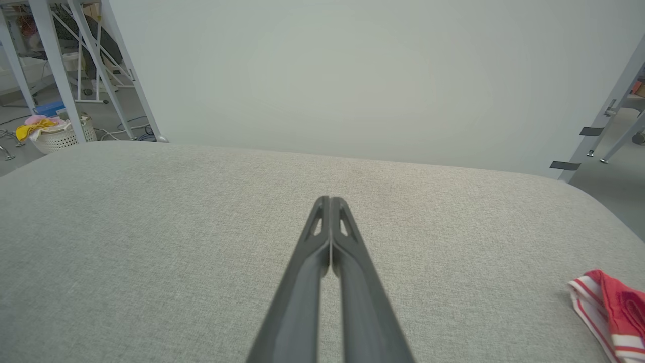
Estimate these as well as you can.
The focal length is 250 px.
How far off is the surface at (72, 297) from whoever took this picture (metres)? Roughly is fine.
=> approx. 0.23m
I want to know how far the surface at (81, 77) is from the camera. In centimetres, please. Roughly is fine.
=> approx. 210cm
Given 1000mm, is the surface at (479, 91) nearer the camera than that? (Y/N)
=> Y
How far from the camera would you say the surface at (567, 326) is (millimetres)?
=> approx. 205mm
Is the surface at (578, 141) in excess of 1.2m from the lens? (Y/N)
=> N
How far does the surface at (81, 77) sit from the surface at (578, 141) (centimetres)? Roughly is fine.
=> approx. 324cm
